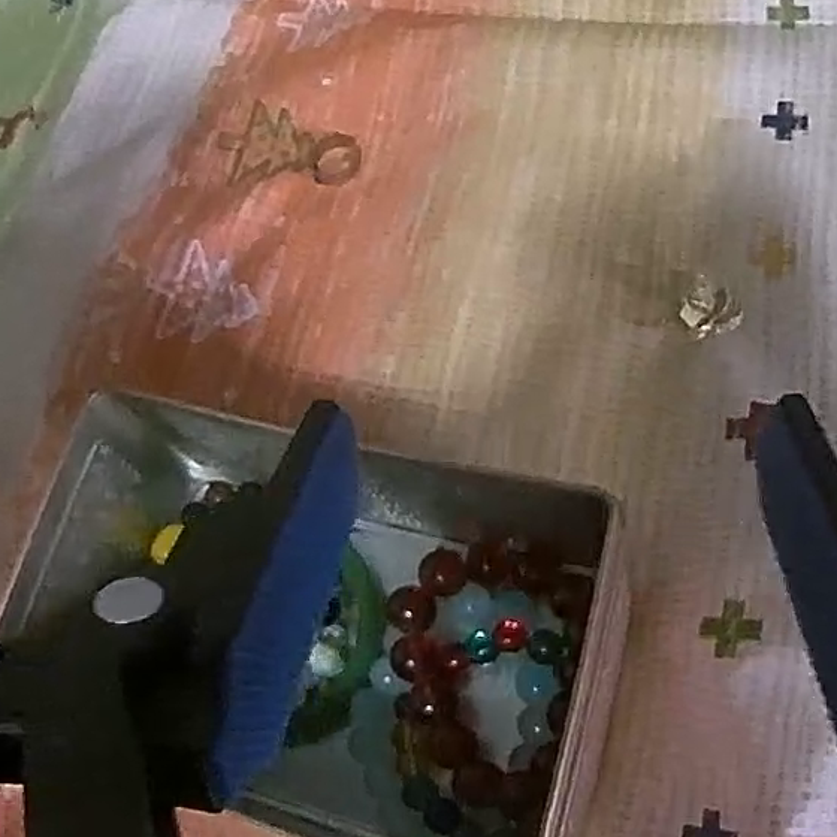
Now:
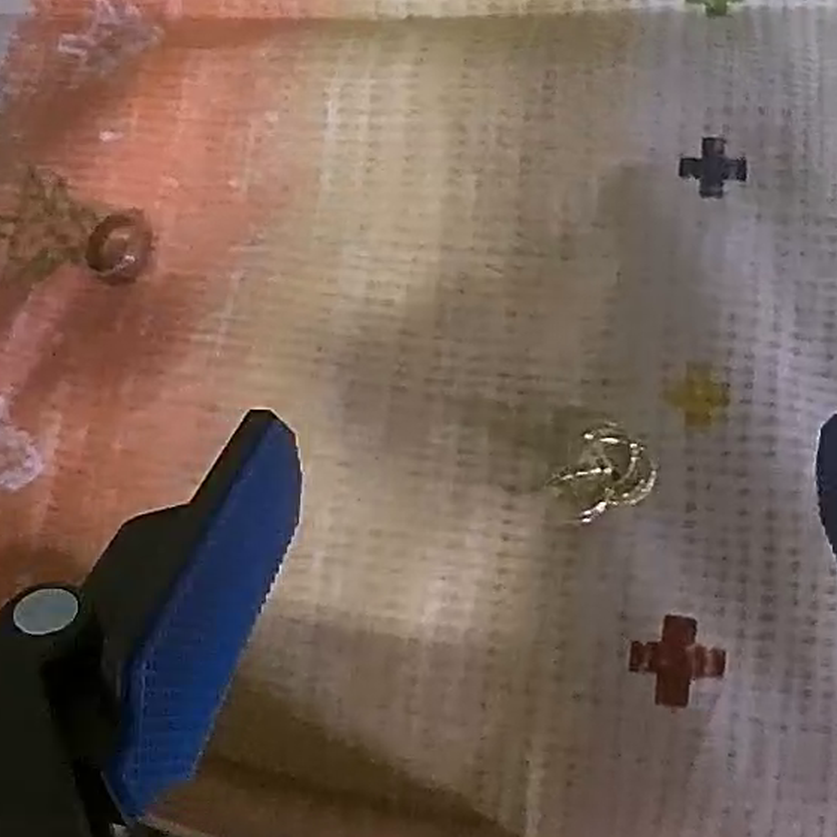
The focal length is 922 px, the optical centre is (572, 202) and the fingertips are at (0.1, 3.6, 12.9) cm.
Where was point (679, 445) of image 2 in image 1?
[760, 290]
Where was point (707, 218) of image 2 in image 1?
[780, 152]
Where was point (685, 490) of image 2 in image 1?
[764, 320]
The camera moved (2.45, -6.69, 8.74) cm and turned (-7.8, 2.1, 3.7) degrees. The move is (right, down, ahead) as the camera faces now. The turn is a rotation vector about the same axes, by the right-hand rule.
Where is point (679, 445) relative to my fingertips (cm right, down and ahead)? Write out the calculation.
In image 1: (760, 290)
Lens distortion: small
Without the rotation = (760, 290) rotated by (7.8, -2.1, -3.7) degrees = (726, 153)
Parallax in y = 153 - 445 = -292 px
Pixels from centre = 153 - 202 = -49 px
Depth = (focal length * move down - pixels from centre * move ahead) / parallax = (922 * (-6.69) - (-49) * 8.74) / (-292) = (-6168.18 - (-428.26)) / (-292) = -5739.92 / (-292) = 19.7 cm
Right of the camera ≈ 2.4 cm
Down from the camera ≈ 5.3 cm
Offset = (right, down, depth) - fingertips = (2.4, 5.3, 19.7) - (0.1, 3.6, 12.9) = (2.3, 1.7, 6.8) cm
Is that point where the fingertips would close? no
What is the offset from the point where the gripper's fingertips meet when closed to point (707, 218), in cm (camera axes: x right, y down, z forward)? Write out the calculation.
In image 1: (780, 152)
Lens distortion: small
Without the rotation = (780, 152) rotated by (7.8, -2.1, -3.7) degrees = (740, 13)
Parallax in y = 13 - 218 = -205 px
Pixels from centre = 13 - 202 = -189 px
Depth = (focal length * move down - pixels from centre * move ahead) / parallax = (922 * (-6.69) - (-189) * 8.74) / (-205) = (-6168.18 - (-1651.86)) / (-205) = -4516.32 / (-205) = 22.0 cm
Right of the camera = (x - centre x) * depth / focal length = (707 - 572) * 22.0 / 922 = 3.2 cm
Down from the camera = (y - centre y) * depth / focal length = (218 - 202) * 22.0 / 922 = 0.4 cm
Offset = (right, down, depth) - fingertips = (3.2, 0.4, 22.0) - (0.1, 3.6, 12.9) = (3.1, -3.2, 9.1) cm
Is that point where the fingertips would close? no
